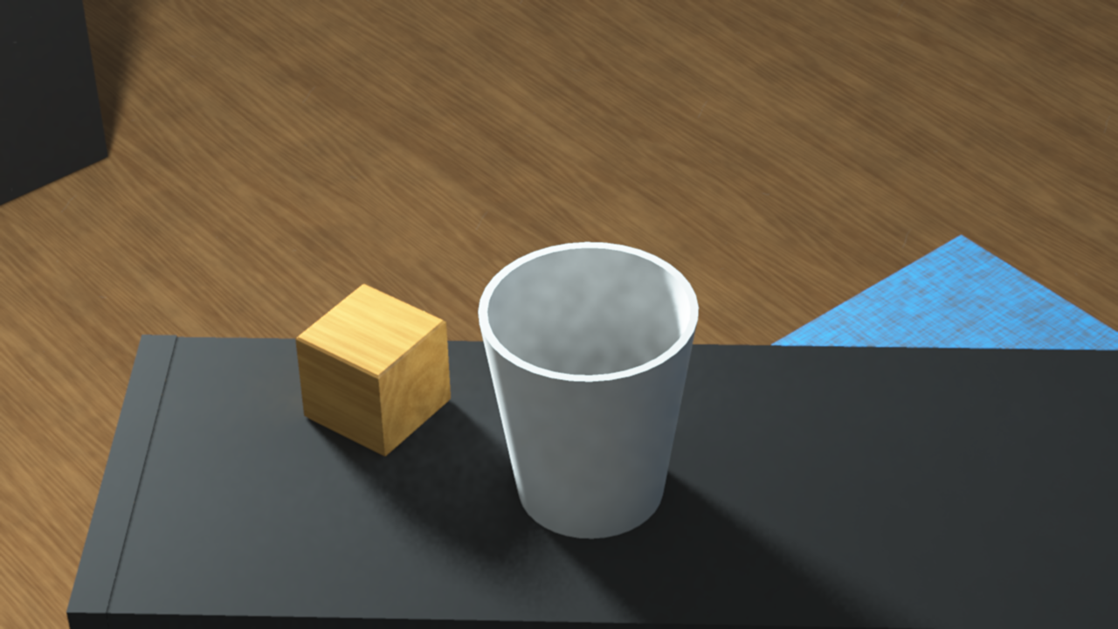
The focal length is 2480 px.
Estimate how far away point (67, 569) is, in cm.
255.5
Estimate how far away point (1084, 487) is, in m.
0.936
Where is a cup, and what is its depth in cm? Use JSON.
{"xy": [596, 424], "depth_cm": 87.2}
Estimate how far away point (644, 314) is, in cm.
92.0
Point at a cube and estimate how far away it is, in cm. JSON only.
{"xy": [374, 369], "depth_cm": 93.3}
